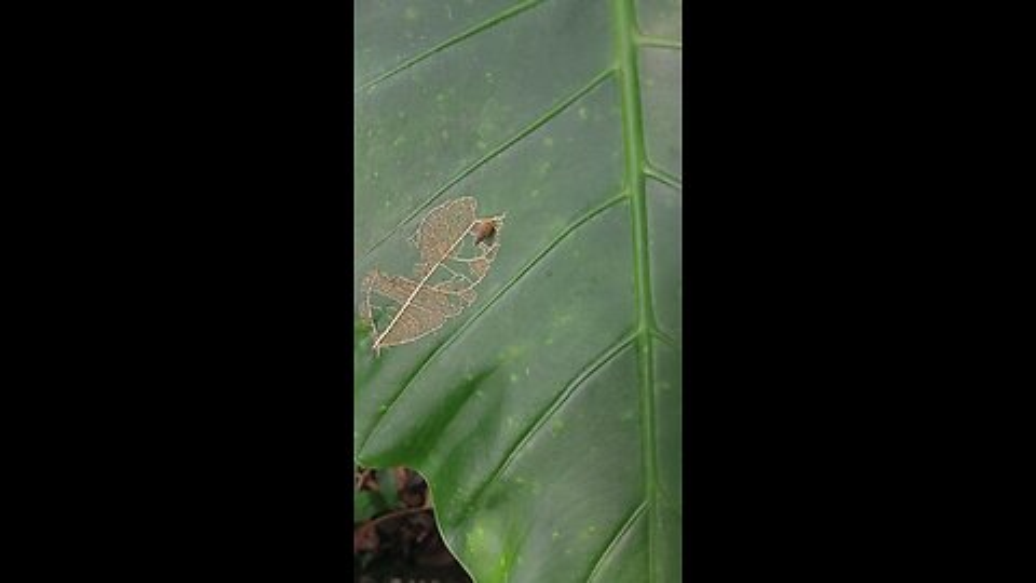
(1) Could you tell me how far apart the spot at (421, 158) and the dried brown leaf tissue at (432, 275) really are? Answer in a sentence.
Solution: They're about 1.9in apart.
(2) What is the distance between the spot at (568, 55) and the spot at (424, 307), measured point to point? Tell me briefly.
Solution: Looks like 4.8in.
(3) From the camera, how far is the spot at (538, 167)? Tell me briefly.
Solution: 32.5in from the camera.
